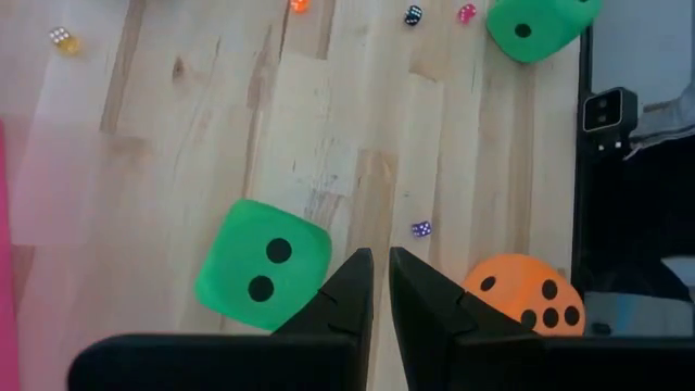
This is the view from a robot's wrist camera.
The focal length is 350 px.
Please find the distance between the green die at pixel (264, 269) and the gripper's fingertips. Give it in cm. 14.3cm
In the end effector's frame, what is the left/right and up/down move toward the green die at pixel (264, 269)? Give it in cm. left 6.7cm, down 6.8cm
